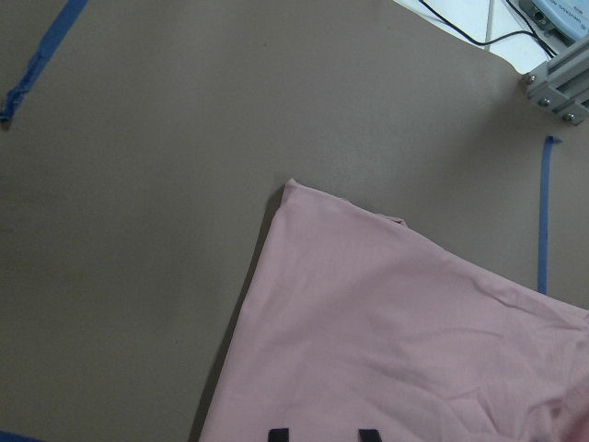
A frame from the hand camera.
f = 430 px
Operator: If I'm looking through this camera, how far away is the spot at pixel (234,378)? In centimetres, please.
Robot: Roughly 24.2 centimetres from the viewpoint.
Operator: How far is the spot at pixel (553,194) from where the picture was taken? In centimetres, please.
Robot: 39.1 centimetres or so.
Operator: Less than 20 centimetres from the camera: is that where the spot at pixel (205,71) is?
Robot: No
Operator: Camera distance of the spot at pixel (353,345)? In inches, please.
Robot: Roughly 10.8 inches from the viewpoint.
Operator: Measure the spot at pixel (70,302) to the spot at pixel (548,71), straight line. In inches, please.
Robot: Approximately 17.1 inches.
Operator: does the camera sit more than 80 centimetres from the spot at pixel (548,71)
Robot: No
